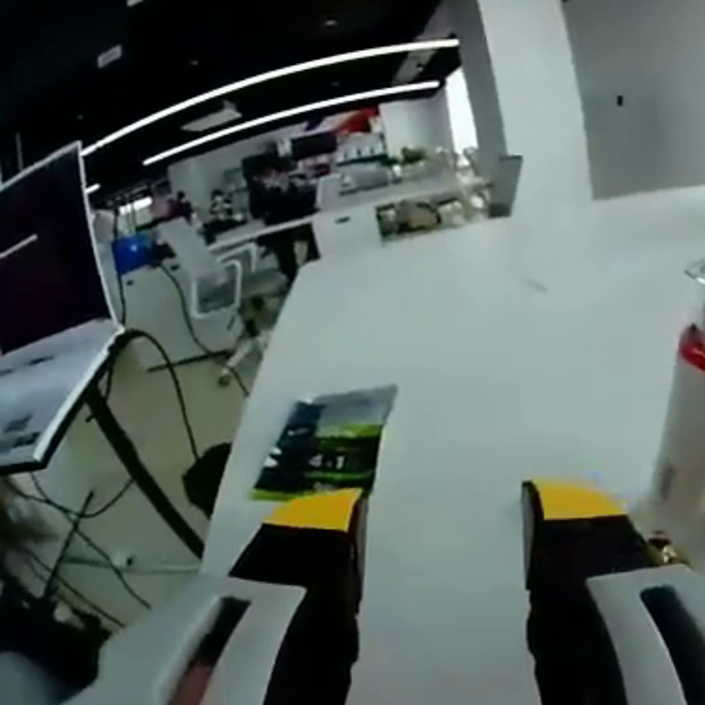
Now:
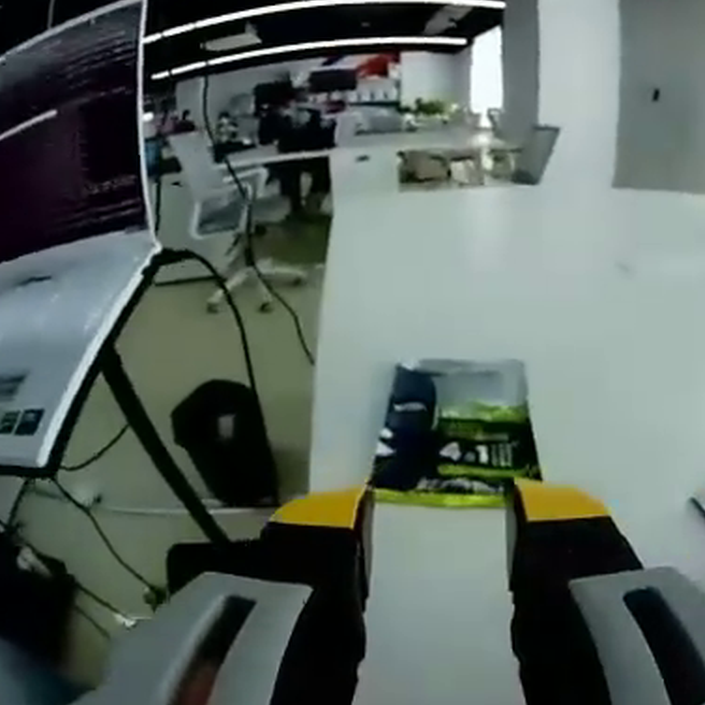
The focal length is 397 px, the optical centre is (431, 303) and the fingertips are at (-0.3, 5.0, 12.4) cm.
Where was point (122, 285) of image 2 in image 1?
[97, 356]
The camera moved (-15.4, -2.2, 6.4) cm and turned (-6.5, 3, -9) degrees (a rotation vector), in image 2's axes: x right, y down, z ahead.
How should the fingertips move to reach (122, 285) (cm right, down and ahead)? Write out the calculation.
Match in image 1: (97, 356)
Lens distortion: too large to triangulate
Estimated depth ≈ 23.7 cm
Right of the camera ≈ -23.8 cm
Down from the camera ≈ -1.4 cm
From the fingertips = (right, down, depth) - fingertips = (-23.8, -1.4, 23.7) - (-0.3, 5.0, 12.4) = (-23.5, -6.4, 11.3) cm
Between the fingers? no
